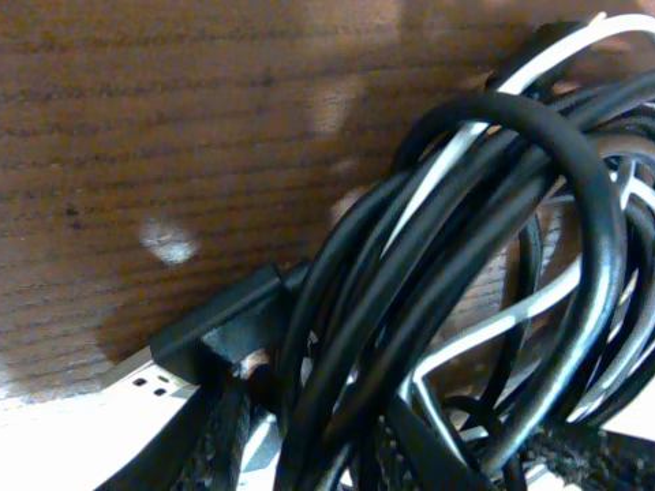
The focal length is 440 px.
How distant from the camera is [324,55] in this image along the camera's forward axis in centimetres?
7.6

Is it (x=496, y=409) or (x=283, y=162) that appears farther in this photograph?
(x=496, y=409)

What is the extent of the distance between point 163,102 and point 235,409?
55mm

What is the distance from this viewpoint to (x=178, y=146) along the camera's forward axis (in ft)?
0.235

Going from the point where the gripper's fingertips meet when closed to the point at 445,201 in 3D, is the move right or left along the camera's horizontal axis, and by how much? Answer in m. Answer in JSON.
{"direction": "right", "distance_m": 0.028}

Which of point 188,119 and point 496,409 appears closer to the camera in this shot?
point 188,119

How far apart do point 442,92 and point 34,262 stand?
81 millimetres

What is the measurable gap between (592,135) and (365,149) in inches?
1.66

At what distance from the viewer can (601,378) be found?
0.133 m

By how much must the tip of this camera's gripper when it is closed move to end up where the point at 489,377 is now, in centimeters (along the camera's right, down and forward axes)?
(5.6, 0.6, 4.1)

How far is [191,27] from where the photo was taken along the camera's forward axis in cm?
6.5

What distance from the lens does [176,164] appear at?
0.073 metres

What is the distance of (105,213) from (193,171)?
0.016m

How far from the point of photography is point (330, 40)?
0.075 m

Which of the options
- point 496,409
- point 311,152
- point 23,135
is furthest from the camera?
point 496,409

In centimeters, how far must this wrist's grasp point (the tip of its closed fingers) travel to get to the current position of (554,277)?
8.9

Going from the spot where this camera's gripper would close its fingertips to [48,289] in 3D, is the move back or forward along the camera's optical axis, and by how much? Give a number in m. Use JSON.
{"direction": "back", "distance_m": 0.023}

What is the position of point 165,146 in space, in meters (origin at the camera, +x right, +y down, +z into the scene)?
(-0.027, -0.016, 0.071)

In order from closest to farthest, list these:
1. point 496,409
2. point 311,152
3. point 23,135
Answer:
1. point 23,135
2. point 311,152
3. point 496,409

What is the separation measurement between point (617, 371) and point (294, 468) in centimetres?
10.2

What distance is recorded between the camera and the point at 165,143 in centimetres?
7.1

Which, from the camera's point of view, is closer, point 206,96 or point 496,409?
point 206,96

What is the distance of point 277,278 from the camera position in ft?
0.272

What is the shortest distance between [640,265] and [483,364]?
4.9cm

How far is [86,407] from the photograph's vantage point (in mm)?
85

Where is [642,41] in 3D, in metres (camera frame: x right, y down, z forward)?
(0.072, -0.047, 0.107)

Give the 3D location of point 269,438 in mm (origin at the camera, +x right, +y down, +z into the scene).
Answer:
(-13, 43, 99)
